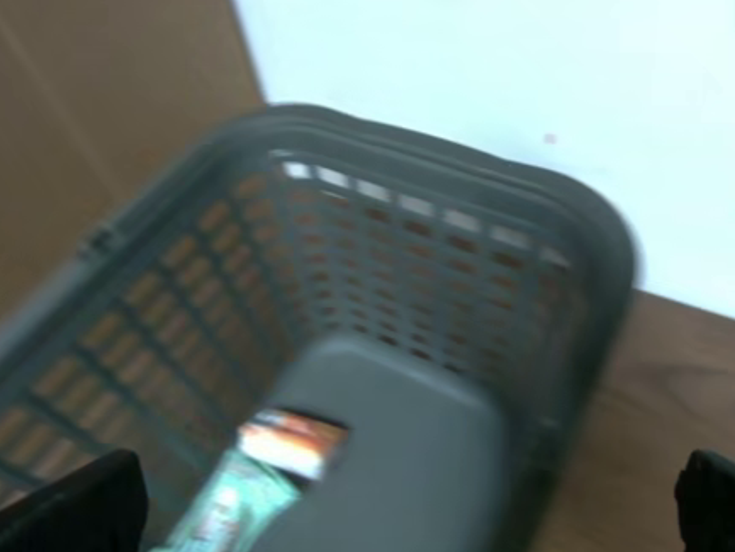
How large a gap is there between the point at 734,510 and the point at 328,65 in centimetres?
59.5

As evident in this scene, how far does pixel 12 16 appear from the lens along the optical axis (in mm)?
421

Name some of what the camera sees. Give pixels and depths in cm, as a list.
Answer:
- orange-and-white packet [291, 444]: 45.8 cm
- green packet [207, 523]: 43.9 cm

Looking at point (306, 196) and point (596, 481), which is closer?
point (306, 196)

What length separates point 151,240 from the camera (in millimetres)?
368

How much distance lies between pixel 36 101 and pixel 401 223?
0.305m

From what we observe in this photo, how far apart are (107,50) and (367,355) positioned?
359 mm

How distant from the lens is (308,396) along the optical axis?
1.760ft

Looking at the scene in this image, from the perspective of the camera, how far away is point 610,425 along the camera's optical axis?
19.92 inches

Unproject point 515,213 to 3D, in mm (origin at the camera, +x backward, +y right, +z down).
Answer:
(-345, 94, -40)

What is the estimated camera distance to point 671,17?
389mm

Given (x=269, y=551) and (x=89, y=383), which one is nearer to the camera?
(x=89, y=383)

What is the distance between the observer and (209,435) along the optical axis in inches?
18.73

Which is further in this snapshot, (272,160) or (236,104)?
(236,104)

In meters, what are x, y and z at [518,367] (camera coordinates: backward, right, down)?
(-0.439, 0.123, 0.074)

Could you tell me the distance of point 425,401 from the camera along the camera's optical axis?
51.8cm

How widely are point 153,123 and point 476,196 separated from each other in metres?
0.355

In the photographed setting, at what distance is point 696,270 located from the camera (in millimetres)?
529
